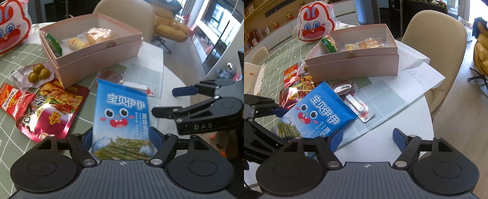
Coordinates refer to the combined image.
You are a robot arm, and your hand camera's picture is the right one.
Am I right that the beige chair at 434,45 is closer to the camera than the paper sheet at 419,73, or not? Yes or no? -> No.
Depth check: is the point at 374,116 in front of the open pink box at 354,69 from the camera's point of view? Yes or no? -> Yes.
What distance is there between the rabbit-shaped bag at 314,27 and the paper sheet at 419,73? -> 493 millimeters or so.
